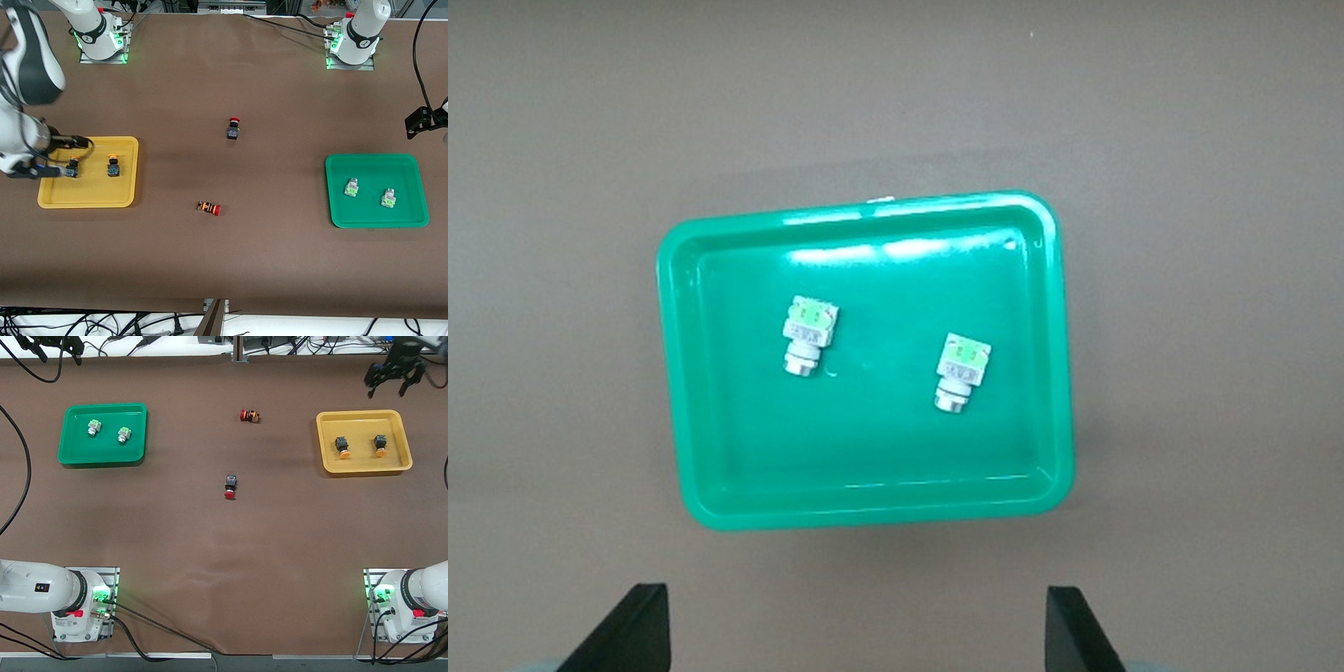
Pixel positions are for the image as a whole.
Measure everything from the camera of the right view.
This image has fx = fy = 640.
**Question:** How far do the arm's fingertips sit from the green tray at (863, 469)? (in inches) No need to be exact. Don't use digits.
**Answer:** sixteen inches

